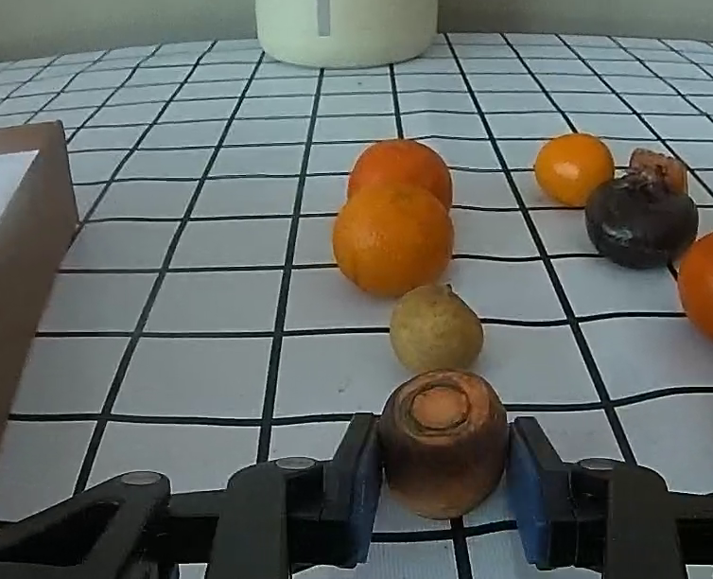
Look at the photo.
How far back from the lens is the spot at pixel (83, 195)? Spell it out. -> Twelve inches.
What distance separates the spot at pixel (690, 392) from the camera? Spell it out. -> Seven inches.
Report the depth value at the spot at pixel (566, 528). Spell it out. -> Four inches.
Tell me the distance from the camera to the spot at pixel (178, 401). Spell it out. -> Eight inches.
